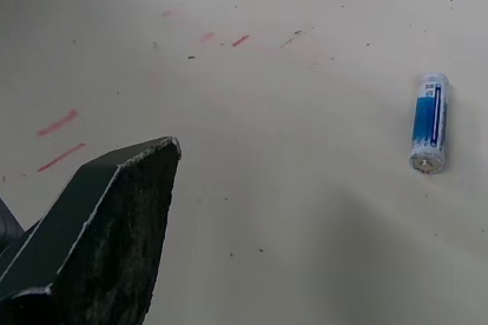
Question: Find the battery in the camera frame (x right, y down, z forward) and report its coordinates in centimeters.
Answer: 5.4, 0.1, 18.6

